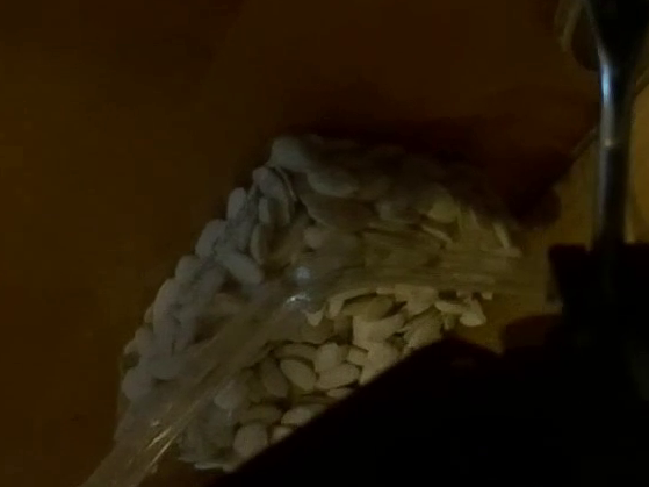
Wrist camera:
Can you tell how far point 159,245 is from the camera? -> approx. 12.0 inches
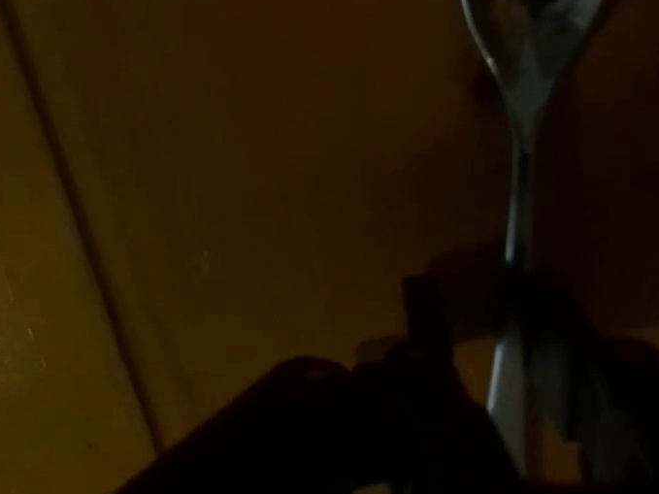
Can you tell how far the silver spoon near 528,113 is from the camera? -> approx. 6.2 inches
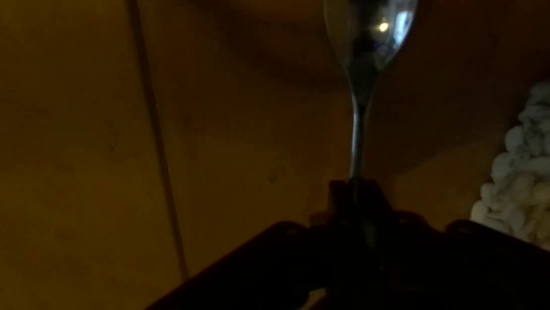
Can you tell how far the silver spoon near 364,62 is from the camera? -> approx. 5.5 inches
